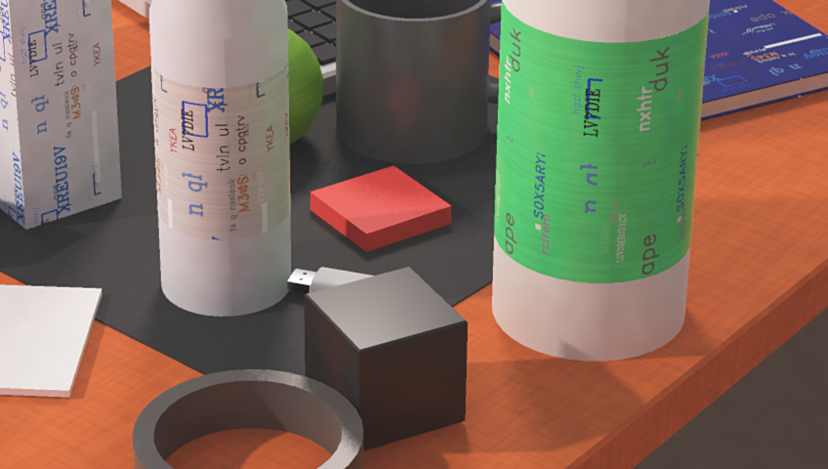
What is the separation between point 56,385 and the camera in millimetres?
1053

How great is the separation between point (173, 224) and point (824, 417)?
3.361ft

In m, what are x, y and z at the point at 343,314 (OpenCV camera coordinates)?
(-0.029, 0.033, 1.017)

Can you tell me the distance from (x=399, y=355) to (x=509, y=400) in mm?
73

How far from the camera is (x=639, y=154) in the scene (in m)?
1.035

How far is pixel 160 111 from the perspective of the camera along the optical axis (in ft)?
3.524

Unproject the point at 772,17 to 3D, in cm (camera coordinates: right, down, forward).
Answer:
(20.0, -12.1, 137.0)

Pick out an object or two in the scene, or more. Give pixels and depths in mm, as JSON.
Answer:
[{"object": "block", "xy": [390, 354], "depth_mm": 1001}, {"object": "tile", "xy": [380, 208], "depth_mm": 1178}]

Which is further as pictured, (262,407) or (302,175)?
(302,175)

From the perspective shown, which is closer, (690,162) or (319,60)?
(690,162)

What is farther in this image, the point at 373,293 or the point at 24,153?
the point at 24,153

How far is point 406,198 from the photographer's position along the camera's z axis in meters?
1.187

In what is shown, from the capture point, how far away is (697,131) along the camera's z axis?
106.0 centimetres

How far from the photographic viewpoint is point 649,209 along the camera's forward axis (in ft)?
3.448

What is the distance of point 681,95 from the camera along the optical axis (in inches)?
40.65

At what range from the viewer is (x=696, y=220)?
1.194 m

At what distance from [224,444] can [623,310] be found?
185mm

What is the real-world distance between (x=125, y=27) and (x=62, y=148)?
0.727 ft
